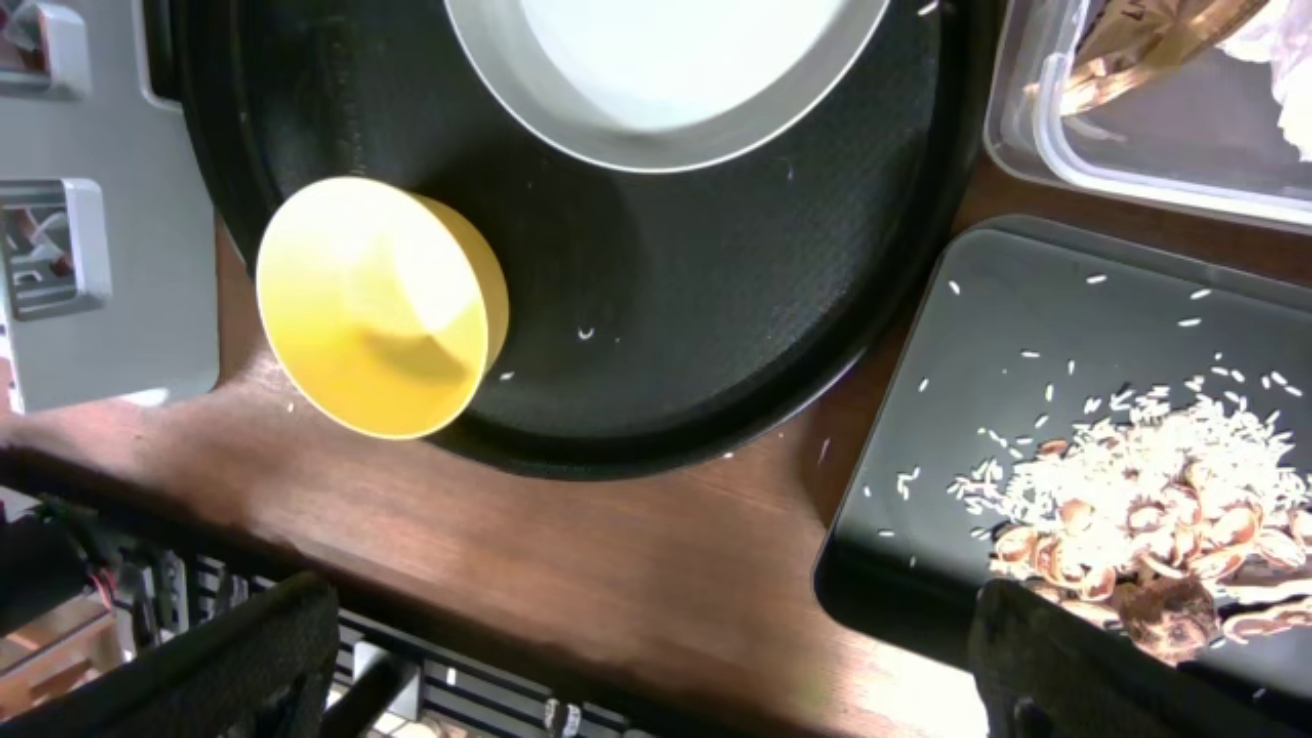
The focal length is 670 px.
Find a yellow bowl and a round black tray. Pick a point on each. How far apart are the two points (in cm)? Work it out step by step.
Yellow bowl: pixel (380, 283), depth ~ 33.9 cm
Round black tray: pixel (712, 283), depth ~ 30.4 cm
Gap in the image plane ~ 16.6 cm
Depth gap = 33.9 - 30.4 = 3.5 cm
Distance = sqrt(gap in the image plane**2 + depth gap**2) = sqrt(16.6**2 + 3.5**2) = 17.0 cm
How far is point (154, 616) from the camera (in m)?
0.43
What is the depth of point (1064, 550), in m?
0.29
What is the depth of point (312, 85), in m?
0.33
